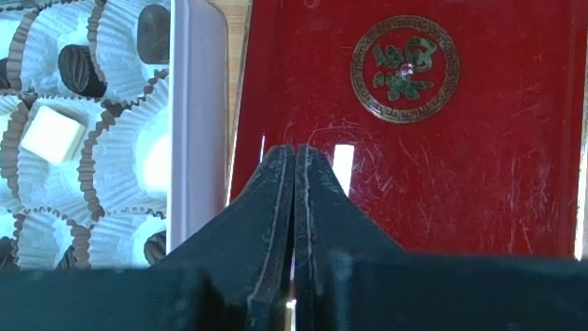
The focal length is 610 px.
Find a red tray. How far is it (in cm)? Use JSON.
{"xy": [416, 60], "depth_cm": 30.7}
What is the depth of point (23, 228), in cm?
34.3
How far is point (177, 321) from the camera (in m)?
0.03
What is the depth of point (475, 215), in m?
0.29
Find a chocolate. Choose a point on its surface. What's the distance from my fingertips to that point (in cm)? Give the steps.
Where the fingertips would meet: at (291, 164), depth ~ 14.9 cm
Chocolate: at (78, 70), depth ~ 36.0 cm
Ahead = object depth - fingertip depth = 36.0 - 14.9 = 21.1 cm
Right of the fingertips ~ -12.8 cm
Down from the fingertips ~ -3.2 cm
Distance = sqrt(ahead**2 + right**2 + down**2) = sqrt(21.1**2 + (-12.8)**2 + (-3.2)**2) = 24.9 cm
